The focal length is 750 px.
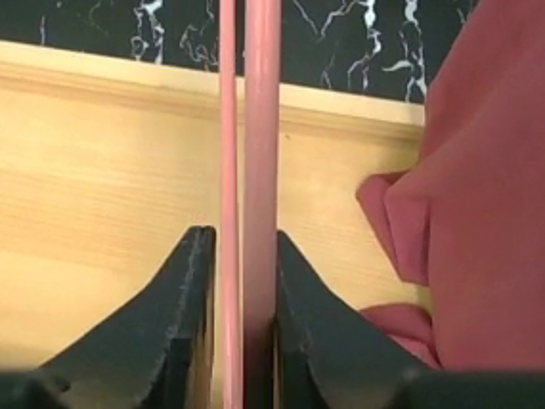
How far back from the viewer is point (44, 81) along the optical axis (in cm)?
52.2

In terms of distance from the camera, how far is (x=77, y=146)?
53.5 centimetres

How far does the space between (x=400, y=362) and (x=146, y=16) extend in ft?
1.738

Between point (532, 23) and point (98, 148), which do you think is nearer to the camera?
point (532, 23)

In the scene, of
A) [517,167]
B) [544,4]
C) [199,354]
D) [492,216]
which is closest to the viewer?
[199,354]

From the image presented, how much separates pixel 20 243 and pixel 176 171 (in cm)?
11.9

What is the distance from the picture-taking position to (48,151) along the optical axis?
1.745ft

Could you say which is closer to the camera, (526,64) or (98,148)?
(526,64)

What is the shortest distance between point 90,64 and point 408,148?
0.230m

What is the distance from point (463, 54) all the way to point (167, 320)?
32.2 centimetres

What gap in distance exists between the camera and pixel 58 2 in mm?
572

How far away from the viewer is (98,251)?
0.517m

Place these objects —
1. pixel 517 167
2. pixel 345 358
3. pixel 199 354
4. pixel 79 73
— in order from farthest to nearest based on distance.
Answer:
1. pixel 79 73
2. pixel 517 167
3. pixel 199 354
4. pixel 345 358

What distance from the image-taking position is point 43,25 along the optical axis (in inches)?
22.28

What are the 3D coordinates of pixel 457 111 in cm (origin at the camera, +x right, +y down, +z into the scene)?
(10.0, -5.1, 40.7)

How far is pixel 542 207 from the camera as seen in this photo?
34.0 centimetres

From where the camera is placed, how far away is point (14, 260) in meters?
0.511

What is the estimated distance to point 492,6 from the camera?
34.9cm

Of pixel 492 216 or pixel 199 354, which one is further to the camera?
pixel 492 216

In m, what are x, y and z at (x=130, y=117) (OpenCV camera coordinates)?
(-0.104, -0.064, 0.543)

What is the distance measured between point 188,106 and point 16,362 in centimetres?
20.8

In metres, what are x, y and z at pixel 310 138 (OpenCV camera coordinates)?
(0.028, -0.049, 0.547)

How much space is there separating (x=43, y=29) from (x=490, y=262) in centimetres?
37.5
